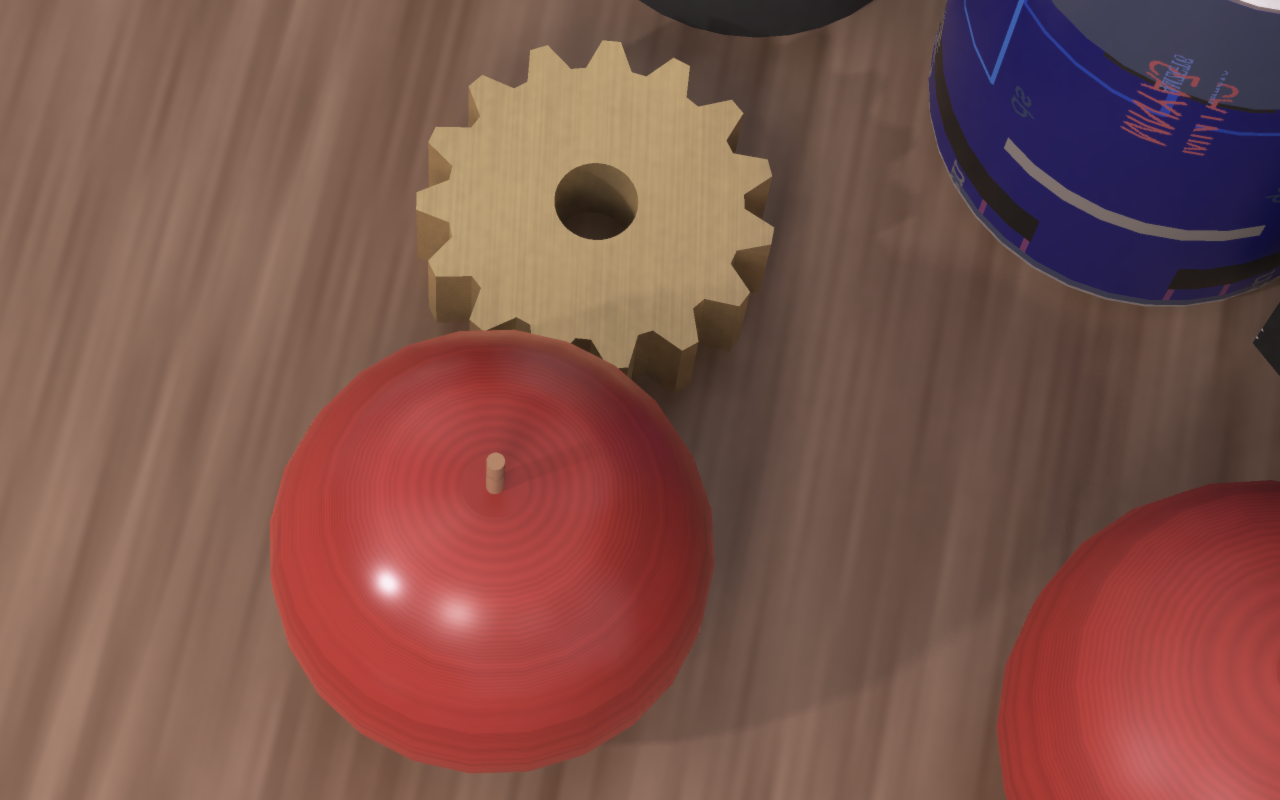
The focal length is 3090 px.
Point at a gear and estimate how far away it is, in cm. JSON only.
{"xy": [614, 172], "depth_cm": 49.1}
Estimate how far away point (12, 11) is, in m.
0.514
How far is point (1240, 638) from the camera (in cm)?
41.8
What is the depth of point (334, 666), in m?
0.436
